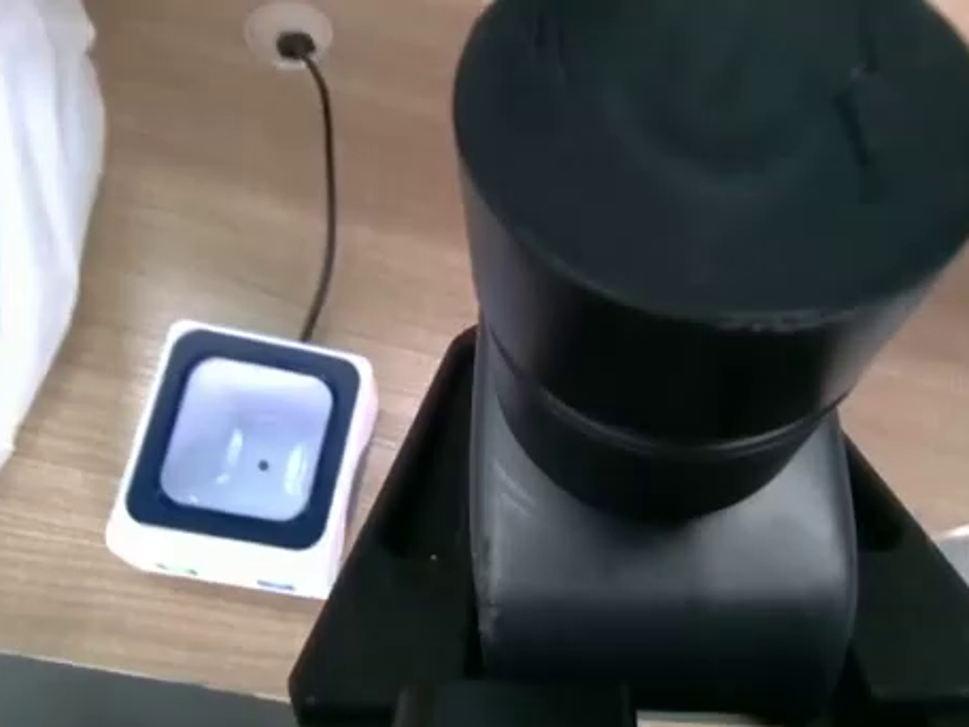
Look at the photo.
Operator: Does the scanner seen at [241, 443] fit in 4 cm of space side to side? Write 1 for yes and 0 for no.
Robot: 0
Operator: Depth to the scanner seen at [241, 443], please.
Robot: 322 mm.
